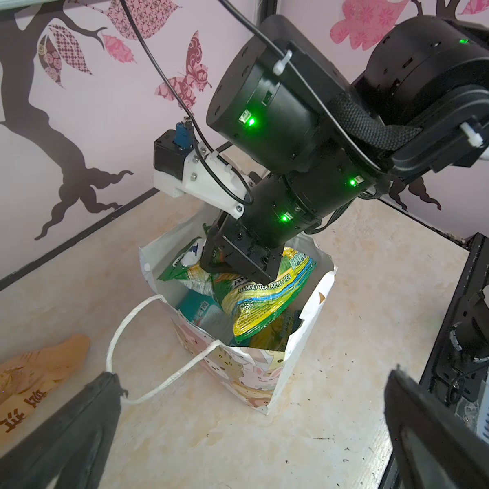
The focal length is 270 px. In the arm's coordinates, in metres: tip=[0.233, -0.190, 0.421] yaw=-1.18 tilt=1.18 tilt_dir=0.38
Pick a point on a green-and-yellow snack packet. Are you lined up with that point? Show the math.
Green-and-yellow snack packet: at (260, 296)
Going straight down, the gripper lands at: (240, 465)
Gap right in the picture ≈ 0.018 m
Gap up in the picture ≈ 0.110 m
Picture right, in the arm's axes = (cos(yaw), sin(yaw)) = (cos(-1.18), sin(-1.18)) = (0.381, -0.925)
Picture up, in the arm's axes = (-sin(yaw), cos(yaw)) = (0.925, 0.381)
Move = gap right × picture right + gap up × picture up = 0.018 × (0.381, -0.925) + 0.110 × (0.925, 0.381) = (0.109, 0.025) m
Target = tip + move = (0.233, -0.190) + (0.109, 0.025) = (0.342, -0.165) m
Distance to move = √(0.109² + 0.025²) = 0.112 m
Lined up (within 0.02 m)? 0.112 ≥ 0.02, so no
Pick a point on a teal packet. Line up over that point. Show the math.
Teal packet: at (196, 305)
Going straight down, the gripper lands at: (240, 465)
Gap right in the picture ≈ -0.074 m
Gap up in the picture ≈ 0.193 m
Picture right, in the arm's axes = (cos(yaw), sin(yaw)) = (cos(-1.18), sin(-1.18)) = (0.381, -0.925)
Picture up, in the arm's axes = (-sin(yaw), cos(yaw)) = (0.925, 0.381)
Move = gap right × picture right + gap up × picture up = -0.074 × (0.381, -0.925) + 0.193 × (0.925, 0.381) = (0.150, 0.142) m
Target = tip + move = (0.233, -0.190) + (0.150, 0.142) = (0.383, -0.048) m
Distance to move = √(0.150² + 0.142²) = 0.207 m
Already lined up (within 0.02 m)? 0.207 ≥ 0.02, so no
